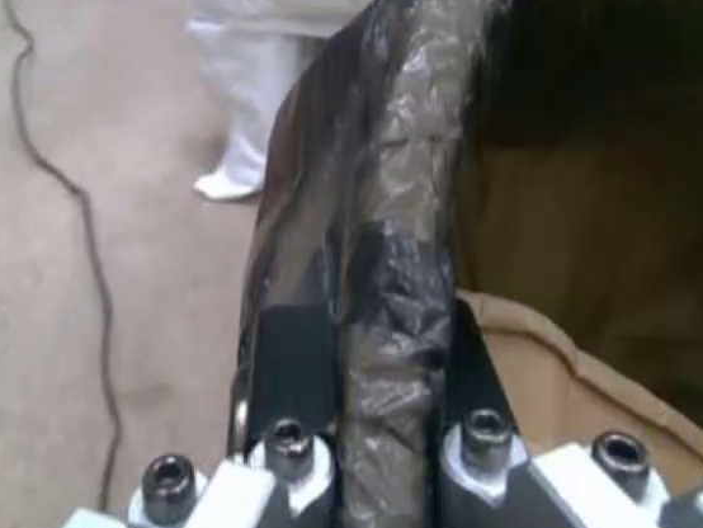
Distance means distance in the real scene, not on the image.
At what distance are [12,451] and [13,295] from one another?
20.5cm

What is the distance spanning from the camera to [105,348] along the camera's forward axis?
0.74 metres

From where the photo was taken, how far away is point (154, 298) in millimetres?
798

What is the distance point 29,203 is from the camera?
90.7cm

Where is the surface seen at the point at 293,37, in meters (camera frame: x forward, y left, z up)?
(0.821, 0.078, 0.227)

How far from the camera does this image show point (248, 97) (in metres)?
0.87

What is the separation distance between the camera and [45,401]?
0.69 metres

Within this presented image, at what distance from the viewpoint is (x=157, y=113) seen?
1.09 m

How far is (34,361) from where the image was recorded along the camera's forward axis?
0.72 m

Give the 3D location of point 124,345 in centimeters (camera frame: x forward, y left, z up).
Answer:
(74.6, 28.2, -7.6)

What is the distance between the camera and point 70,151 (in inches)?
39.33

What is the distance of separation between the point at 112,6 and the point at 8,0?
249 mm

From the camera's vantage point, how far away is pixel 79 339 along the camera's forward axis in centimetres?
74.7

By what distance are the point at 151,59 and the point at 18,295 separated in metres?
0.55

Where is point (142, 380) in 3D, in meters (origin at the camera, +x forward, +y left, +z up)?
(0.714, 0.248, -0.103)
